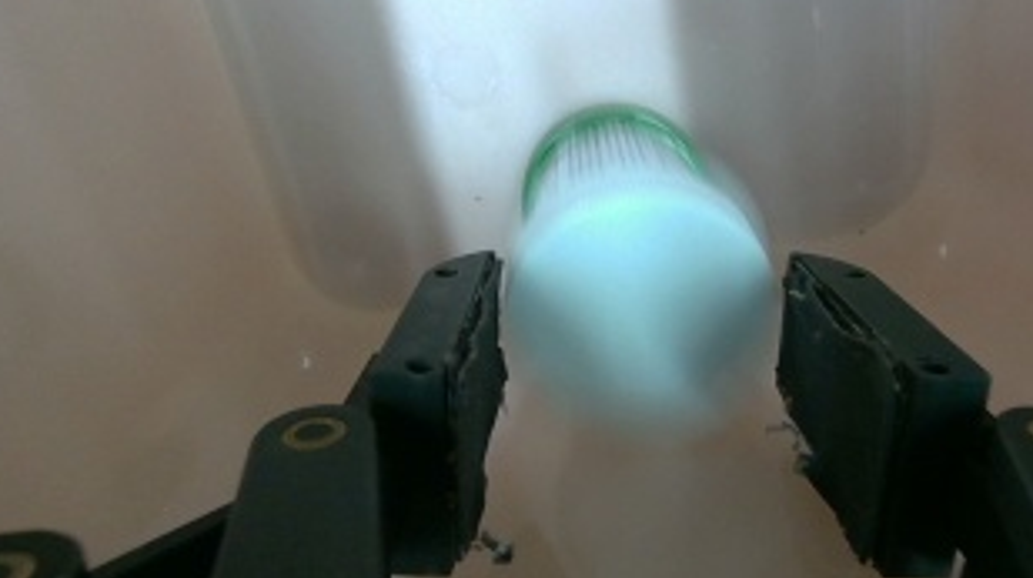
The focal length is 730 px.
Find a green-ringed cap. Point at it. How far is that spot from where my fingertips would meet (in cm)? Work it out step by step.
Where the fingertips would meet: at (634, 318), depth ≈ 11.2 cm
Green-ringed cap: at (636, 292), depth ≈ 11.3 cm
Ahead = object depth - fingertip depth = 11.3 - 11.2 = 0.1 cm
Right of the fingertips ≈ 0.1 cm
Down from the fingertips ≈ -0.4 cm
Total distance = √(ahead² + right² + down²) = √(0.1² + 0.1² + (-0.4)²) = 0.4 cm
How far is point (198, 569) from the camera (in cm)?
6.3
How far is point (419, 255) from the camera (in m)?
0.17
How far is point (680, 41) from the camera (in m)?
0.15
